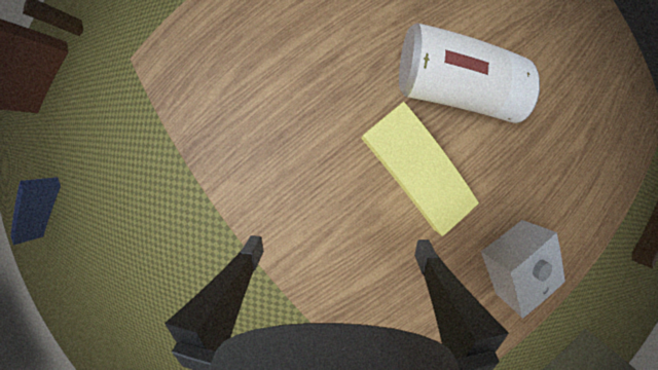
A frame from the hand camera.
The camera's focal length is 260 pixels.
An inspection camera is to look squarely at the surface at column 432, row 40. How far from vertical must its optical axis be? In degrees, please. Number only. 10
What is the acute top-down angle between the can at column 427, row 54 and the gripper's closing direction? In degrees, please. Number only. 7
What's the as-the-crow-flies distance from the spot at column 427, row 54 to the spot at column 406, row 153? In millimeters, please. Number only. 83
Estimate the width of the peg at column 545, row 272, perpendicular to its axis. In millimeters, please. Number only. 18
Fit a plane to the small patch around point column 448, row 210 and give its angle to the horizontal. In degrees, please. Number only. 0
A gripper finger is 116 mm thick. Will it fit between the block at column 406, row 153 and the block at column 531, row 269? no
